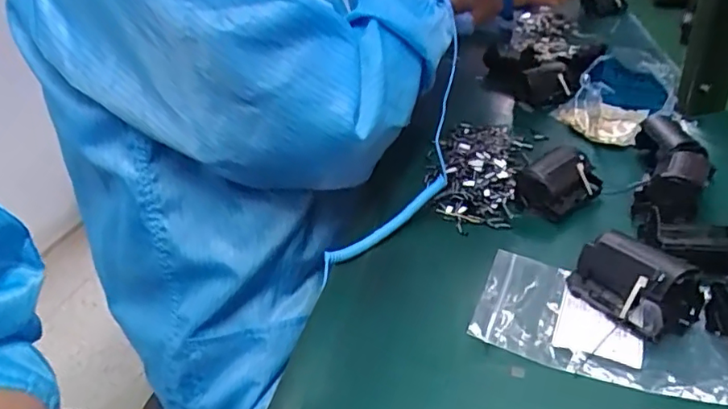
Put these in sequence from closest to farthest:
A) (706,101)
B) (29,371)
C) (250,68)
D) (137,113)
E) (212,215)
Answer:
(29,371) → (250,68) → (137,113) → (212,215) → (706,101)

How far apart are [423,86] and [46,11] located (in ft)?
1.064

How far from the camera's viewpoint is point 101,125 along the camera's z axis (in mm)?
471

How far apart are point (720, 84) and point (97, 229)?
2.130 ft

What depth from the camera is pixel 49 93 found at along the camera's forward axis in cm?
47.3

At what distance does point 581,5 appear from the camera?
1061 millimetres

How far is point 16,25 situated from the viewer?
1.521ft

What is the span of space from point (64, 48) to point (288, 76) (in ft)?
0.594

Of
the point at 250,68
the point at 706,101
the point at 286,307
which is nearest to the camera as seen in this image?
the point at 250,68

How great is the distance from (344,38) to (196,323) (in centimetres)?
28.7

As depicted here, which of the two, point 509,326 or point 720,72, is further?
point 720,72

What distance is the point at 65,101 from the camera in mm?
466

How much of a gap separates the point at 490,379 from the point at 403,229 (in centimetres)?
17.2

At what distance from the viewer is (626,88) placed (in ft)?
2.111

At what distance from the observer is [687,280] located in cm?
34.6

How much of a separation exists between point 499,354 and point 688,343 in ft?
0.385

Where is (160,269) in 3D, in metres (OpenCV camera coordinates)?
(-0.186, 0.059, 0.518)

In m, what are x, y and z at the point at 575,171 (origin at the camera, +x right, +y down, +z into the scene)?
(0.181, -0.029, 0.485)

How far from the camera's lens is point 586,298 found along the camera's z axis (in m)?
0.381

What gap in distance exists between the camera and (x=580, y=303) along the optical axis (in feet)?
1.265

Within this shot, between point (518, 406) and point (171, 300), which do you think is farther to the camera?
point (171, 300)

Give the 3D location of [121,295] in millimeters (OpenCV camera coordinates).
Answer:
(-239, 90, 557)

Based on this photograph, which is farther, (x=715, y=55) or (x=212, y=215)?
(x=715, y=55)
